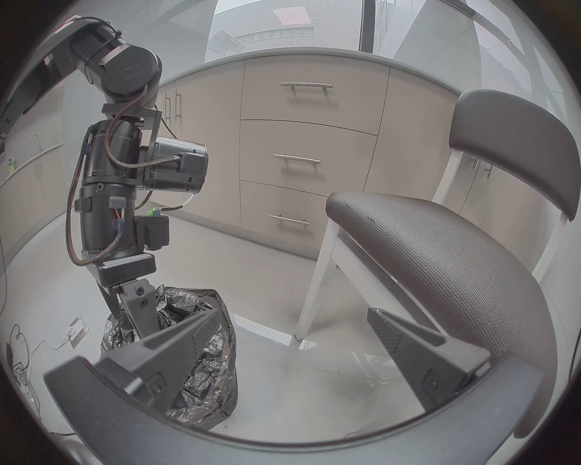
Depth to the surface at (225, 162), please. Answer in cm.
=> 55.8 cm
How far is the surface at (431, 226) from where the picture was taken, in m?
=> 0.133 m
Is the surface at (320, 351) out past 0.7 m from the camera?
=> no
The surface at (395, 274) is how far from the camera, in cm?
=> 11.0 cm
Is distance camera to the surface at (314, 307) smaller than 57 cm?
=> yes
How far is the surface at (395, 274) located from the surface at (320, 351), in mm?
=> 434 mm
